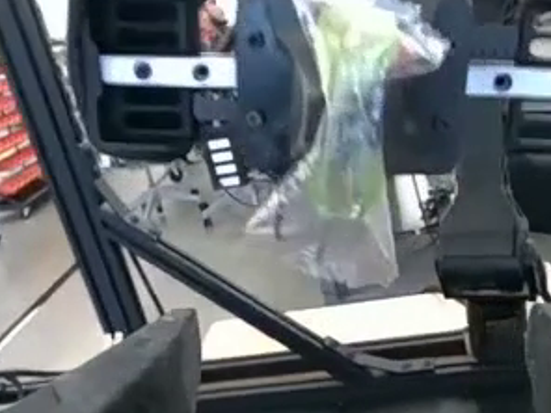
- In this picture, how far from the camera is point [518, 95]?
- approx. 19.7 cm
- In this picture, how far from the camera is point [185, 19]?
- approx. 20.7 cm
- In this picture, how far from the camera is point [94, 119]?
- approx. 21.0 cm
- In this picture, how far from the camera is point [30, 108]?
- approx. 53.4 cm
- In this picture, how far from the camera is point [211, 386]?
- approx. 63.9 cm
